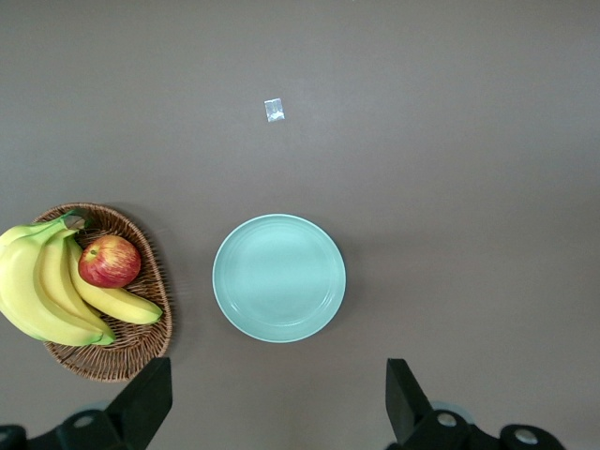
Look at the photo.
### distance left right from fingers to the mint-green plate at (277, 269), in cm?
2.9 to the left

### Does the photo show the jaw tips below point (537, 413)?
no

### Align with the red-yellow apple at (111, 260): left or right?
left

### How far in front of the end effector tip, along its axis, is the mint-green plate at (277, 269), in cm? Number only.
39.2

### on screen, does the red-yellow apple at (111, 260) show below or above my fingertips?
above

